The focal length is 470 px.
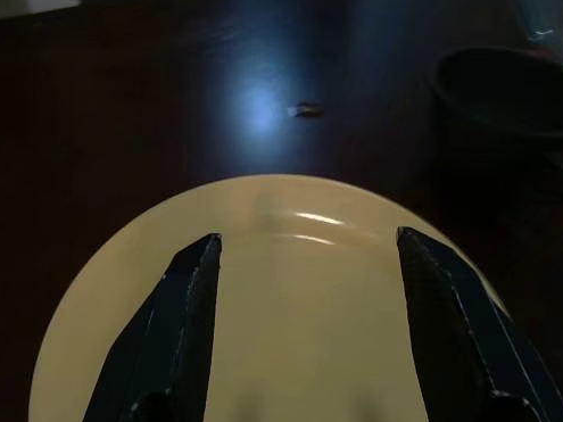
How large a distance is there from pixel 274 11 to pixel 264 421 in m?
0.398

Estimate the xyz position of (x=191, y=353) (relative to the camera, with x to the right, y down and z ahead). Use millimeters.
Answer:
(-15, 24, 79)

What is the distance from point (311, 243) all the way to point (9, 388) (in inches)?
6.00

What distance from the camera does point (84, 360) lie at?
19.7 centimetres

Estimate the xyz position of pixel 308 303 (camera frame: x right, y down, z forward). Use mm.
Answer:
(13, 44, 230)

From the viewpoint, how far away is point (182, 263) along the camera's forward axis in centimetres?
9.2

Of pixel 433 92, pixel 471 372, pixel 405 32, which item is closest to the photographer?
pixel 471 372

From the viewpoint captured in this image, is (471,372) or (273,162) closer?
(471,372)

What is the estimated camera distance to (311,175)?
0.968 feet

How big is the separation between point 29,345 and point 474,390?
0.201 metres

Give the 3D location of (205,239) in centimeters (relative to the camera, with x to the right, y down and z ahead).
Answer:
(-1.7, 0.6, 10.4)

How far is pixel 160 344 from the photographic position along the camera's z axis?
0.073 metres

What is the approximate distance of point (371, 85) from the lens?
379 millimetres

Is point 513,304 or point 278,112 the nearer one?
point 513,304

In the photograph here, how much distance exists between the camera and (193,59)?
0.396 meters

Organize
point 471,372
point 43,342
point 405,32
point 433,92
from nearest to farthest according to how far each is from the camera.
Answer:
1. point 471,372
2. point 43,342
3. point 433,92
4. point 405,32

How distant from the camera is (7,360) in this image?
8.10 inches

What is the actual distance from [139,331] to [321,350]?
0.149m

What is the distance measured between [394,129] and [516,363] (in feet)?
0.926

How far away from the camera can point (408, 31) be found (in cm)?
44.8

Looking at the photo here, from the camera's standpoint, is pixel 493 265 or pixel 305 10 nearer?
pixel 493 265

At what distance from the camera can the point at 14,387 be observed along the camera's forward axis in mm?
198
